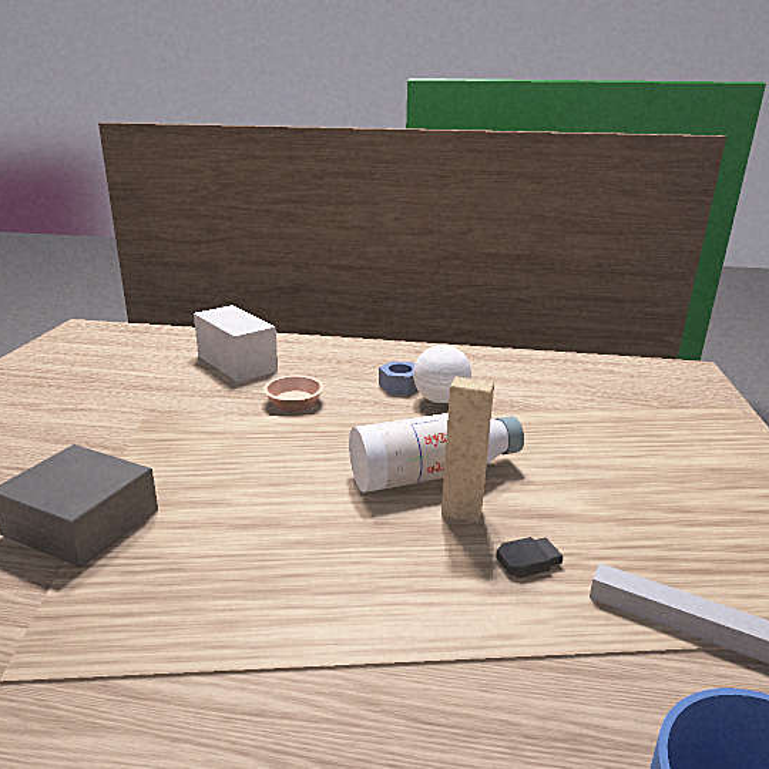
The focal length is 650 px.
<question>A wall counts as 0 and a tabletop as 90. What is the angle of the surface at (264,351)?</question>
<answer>about 0°</answer>
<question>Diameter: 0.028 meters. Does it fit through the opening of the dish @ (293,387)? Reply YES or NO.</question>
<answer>YES</answer>
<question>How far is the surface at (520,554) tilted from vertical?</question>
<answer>about 89°</answer>
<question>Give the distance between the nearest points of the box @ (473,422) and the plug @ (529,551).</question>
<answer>about 0.034 meters</answer>
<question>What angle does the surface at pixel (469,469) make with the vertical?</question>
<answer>about 0°</answer>
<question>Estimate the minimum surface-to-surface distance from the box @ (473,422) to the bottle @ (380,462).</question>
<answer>about 0.015 meters</answer>
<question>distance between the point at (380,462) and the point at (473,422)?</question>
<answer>about 0.079 meters</answer>
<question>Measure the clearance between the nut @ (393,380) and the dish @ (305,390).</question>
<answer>about 0.064 meters</answer>
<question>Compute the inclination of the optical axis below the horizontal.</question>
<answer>about 24°</answer>
